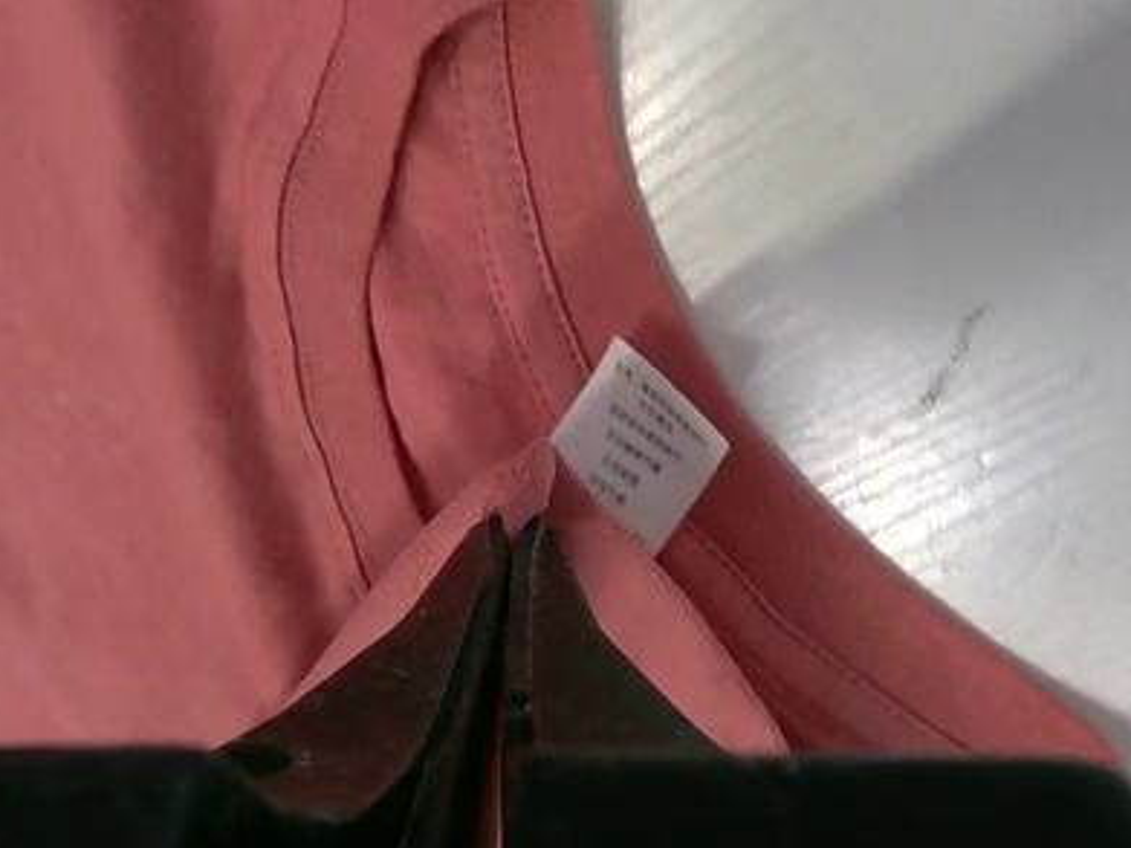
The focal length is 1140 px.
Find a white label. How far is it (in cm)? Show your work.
Position in the image: (640, 429)
Endpoints: (582, 395), (696, 502)
Size in the image = sqrt((696 - 582)^2 + (502 - 395)^2) = 156 px
Real size: about 2.6 cm
Depth = focal length * real size / size in the image = 1140 * 2.6 / 156 = 19.0 cm
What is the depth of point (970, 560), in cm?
18.3
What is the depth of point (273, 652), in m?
0.247
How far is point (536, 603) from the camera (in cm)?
11.2
